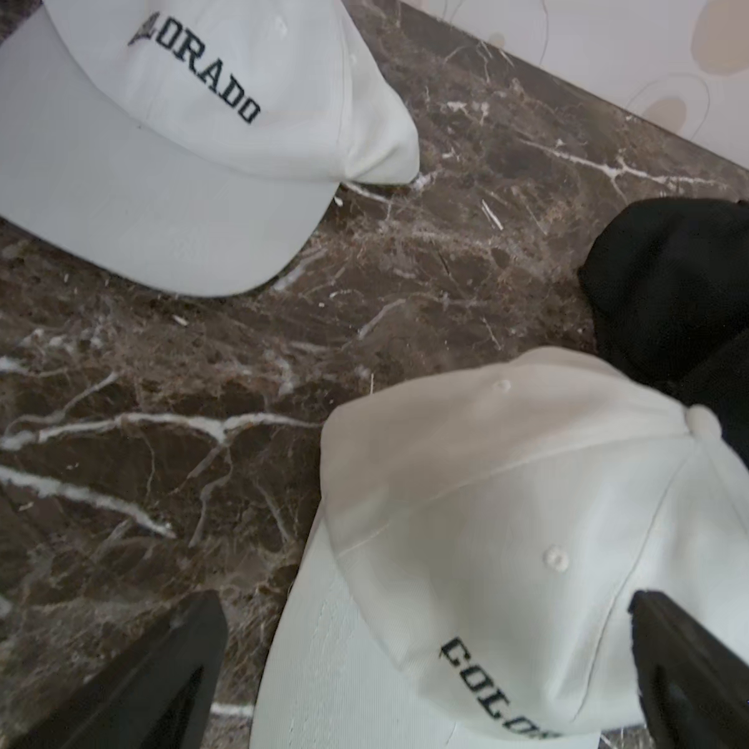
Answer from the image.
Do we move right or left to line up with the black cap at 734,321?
right
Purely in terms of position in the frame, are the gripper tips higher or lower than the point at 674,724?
higher
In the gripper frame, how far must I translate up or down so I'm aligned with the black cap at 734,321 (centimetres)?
0.2 cm up
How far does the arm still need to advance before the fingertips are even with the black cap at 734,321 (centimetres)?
17.2 cm
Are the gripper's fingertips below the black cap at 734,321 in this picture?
yes
